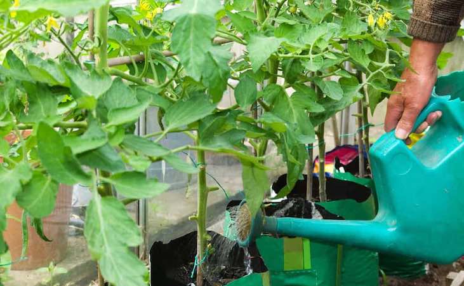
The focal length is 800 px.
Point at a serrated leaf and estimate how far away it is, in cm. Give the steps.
Pixel: (136, 185)
Edge pixels: (104, 179), (165, 190)
Span in the image = √((165 − 104)² + (190 − 179)²) = 62 px
True span ≈ 8.6 cm
Distance = focal length × true span ÷ span in the image = 800 × 8.6 ÷ 62 = 111.0 cm
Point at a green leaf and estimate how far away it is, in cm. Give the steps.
Pixel: (157, 152)
Edge pixels: (124, 137), (197, 171)
Span in the image = √((197 − 124)² + (171 − 137)²) = 81 px
True span ≈ 11.5 cm
Distance = focal length × true span ÷ span in the image = 800 × 11.5 ÷ 81 = 113.6 cm
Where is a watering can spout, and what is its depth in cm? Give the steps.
Pixel: (335, 232)
Edge pixels: (263, 224), (393, 239)
Span in the image = √((393 − 263)² + (239 − 224)²) = 131 px
True span ≈ 27.4 cm
Distance = focal length × true span ÷ span in the image = 800 × 27.4 ÷ 131 = 167.3 cm
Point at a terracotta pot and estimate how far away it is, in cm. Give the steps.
Pixel: (35, 241)
Edge pixels: (12, 268), (72, 187)
Span in the image = √((72 − 12)² + (268 − 187)²) = 101 px
True span ≈ 29.6 cm
Distance = focal length × true span ÷ span in the image = 800 × 29.6 ÷ 101 = 234.5 cm
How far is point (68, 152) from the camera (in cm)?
107.8
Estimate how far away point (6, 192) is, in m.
1.072
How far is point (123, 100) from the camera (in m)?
1.185
